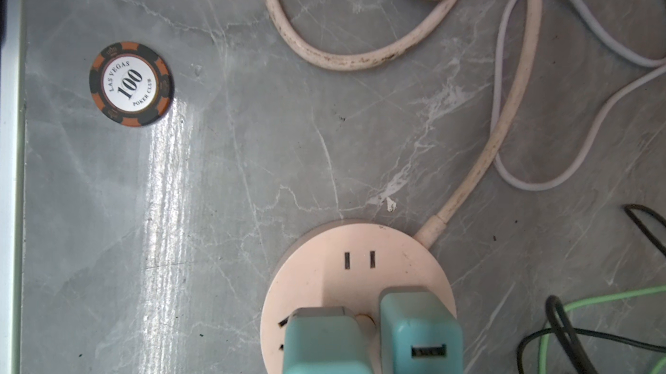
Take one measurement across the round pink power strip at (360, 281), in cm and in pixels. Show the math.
Actual size ≈ 9.0 cm
Edge pixels: (260, 325), (429, 252)
Size in the image = √((429 - 260)² + (325 - 252)²) = 184 px
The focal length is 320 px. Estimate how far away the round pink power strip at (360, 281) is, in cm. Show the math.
Depth = focal length · actual size / size in the image = 320 · 9.0 / 184 = 15.7 cm
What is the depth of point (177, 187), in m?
0.17
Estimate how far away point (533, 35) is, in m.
0.17
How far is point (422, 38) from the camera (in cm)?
18.3
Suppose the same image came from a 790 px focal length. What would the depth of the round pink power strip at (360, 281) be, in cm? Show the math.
Depth = focal length · actual size / size in the image = 790 · 9.0 / 184 = 38.6 cm
